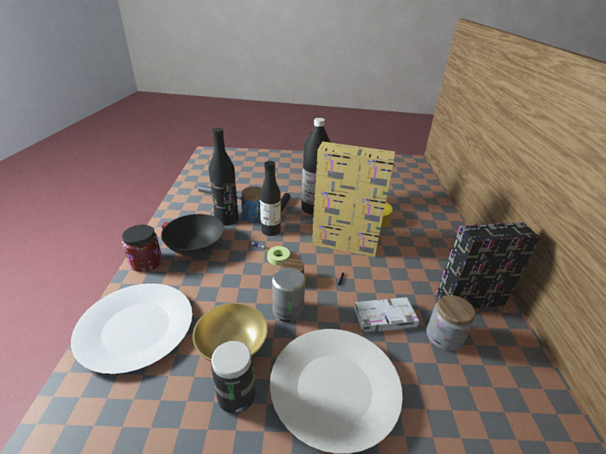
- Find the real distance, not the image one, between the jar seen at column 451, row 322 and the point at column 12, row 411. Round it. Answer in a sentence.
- The straight-line distance between the jar seen at column 451, row 322 and the point at column 12, row 411 is 150 centimetres.
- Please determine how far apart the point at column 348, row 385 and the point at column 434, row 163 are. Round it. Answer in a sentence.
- In the real scene, the point at column 348, row 385 and the point at column 434, row 163 are separated by 111 centimetres, point to point.
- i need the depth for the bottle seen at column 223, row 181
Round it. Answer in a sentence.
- The camera sees the bottle seen at column 223, row 181 at a depth of 105 centimetres.
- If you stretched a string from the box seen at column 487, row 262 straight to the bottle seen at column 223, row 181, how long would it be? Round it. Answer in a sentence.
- The 3D distance between the box seen at column 487, row 262 and the bottle seen at column 223, row 181 comes to 72 centimetres.
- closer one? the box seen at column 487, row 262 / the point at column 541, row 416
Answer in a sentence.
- Comparing the box seen at column 487, row 262 with the point at column 541, row 416, the nearer to the camera is the point at column 541, row 416.
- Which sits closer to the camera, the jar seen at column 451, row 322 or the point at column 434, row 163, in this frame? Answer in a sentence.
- Checking the jar seen at column 451, row 322 against the point at column 434, row 163, the one with less depth is the jar seen at column 451, row 322.
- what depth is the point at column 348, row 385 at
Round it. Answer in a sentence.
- In this image, the depth of the point at column 348, row 385 is roughly 71 centimetres.
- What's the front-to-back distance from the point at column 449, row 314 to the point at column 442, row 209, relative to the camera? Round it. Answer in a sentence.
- With the point at column 449, row 314 set to zero depth, the point at column 442, row 209 sits at 52 centimetres.
